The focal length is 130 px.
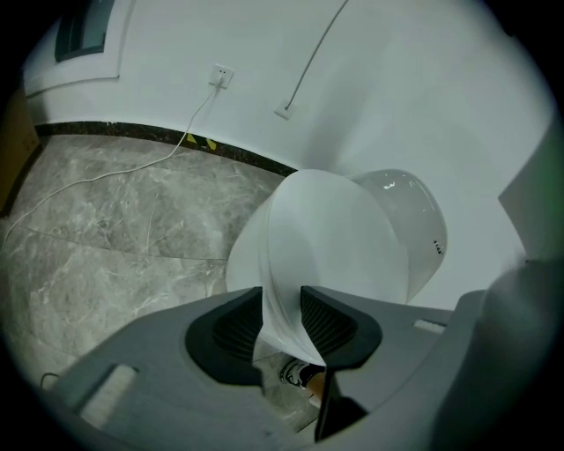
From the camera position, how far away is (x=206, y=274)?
42.3 cm

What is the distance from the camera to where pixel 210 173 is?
621 mm

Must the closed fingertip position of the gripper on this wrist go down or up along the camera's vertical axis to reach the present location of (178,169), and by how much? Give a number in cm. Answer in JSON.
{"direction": "up", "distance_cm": 32.4}

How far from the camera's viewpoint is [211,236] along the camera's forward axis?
19.56 inches

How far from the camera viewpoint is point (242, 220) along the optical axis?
2.003ft

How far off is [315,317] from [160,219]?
602mm

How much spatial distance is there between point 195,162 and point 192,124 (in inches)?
8.12

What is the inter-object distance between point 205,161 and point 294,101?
1.853 ft

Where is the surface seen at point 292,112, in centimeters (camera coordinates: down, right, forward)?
(-58.6, 5.0, 57.0)

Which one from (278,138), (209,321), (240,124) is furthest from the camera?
(278,138)

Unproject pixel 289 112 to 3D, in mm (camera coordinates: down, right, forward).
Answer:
(-584, 36, 568)

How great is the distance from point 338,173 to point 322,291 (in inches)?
41.58

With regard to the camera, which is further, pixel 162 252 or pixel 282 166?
pixel 282 166

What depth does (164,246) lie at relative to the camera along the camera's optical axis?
1.238 feet

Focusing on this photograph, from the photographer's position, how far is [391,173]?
0.359m

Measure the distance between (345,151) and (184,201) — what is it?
1.037m

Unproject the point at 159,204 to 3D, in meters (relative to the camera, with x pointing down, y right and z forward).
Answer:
(-0.081, -0.505, 0.426)

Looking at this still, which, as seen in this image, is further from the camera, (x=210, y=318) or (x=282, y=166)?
(x=282, y=166)

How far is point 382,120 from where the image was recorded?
60.5 centimetres

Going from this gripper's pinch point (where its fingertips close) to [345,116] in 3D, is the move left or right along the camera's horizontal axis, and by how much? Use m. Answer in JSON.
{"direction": "right", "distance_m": 0.360}

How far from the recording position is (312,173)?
0.198 m

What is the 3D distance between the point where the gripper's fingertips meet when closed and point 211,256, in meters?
0.452

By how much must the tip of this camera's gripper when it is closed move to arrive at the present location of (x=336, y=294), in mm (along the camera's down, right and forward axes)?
(-9, 26, -35)

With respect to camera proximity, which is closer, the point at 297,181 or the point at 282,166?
the point at 297,181

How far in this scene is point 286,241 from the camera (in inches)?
5.06

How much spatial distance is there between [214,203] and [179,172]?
25.2 centimetres

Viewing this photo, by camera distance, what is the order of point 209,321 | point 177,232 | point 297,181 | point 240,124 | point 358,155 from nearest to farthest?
point 209,321 < point 297,181 < point 177,232 < point 240,124 < point 358,155
